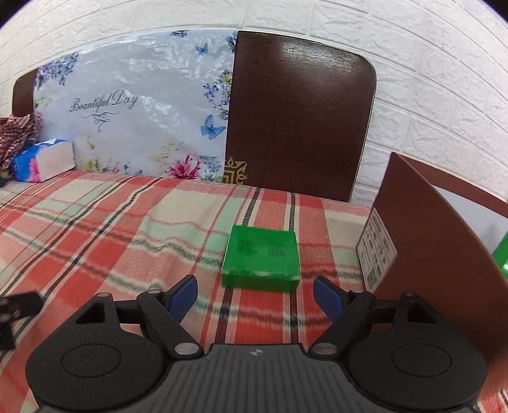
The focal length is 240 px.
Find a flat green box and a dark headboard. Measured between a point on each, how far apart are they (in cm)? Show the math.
Flat green box: at (262, 258), depth ≈ 18.3 cm
Dark headboard: at (298, 114), depth ≈ 30.7 cm
Difference across the image ≈ 18.9 cm
Depth difference = 30.7 - 18.3 = 12.4 cm
Total distance = sqrt(difference across the image^2 + depth difference^2) = sqrt(18.9^2 + 12.4^2) = 22.6 cm
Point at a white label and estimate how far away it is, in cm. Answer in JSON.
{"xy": [377, 250], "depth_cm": 17.4}
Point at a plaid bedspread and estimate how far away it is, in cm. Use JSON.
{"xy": [111, 229], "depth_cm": 21.2}
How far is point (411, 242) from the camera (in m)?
0.12
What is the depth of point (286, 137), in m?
0.32
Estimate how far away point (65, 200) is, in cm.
24.3
